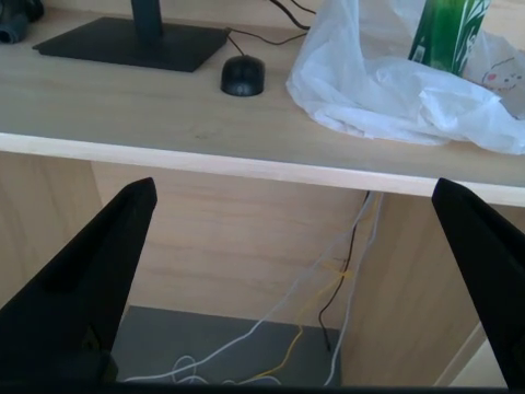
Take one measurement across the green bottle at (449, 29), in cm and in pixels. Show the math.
Actual size ≈ 6.0 cm
Endpoints: (420, 20), (475, 38)
Apparent size = √((475 − 420)² + (38 − 20)²) = 58 px
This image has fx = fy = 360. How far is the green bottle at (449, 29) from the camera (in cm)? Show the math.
Distance = focal length × actual size / apparent size = 360 × 6.0 / 58 = 37.2 cm
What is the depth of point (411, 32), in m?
0.47
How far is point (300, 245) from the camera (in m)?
0.96
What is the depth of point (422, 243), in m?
0.59
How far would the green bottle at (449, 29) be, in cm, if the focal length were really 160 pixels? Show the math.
Distance = focal length × actual size / apparent size = 160 × 6.0 / 58 = 16.6 cm
